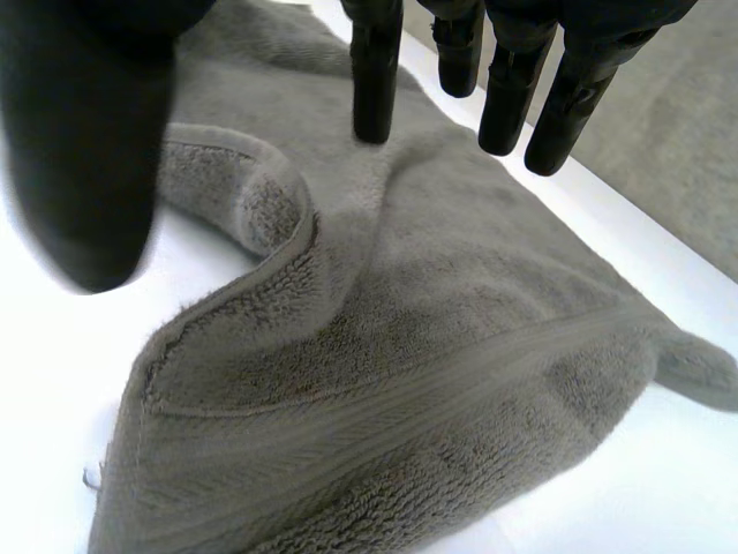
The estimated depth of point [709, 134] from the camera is 54.8 centimetres.
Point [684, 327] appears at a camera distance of 42.1 centimetres.
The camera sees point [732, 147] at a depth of 53.3 centimetres.
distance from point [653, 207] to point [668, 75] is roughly 16.6 centimetres
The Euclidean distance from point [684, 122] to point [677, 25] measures 11.9 centimetres.
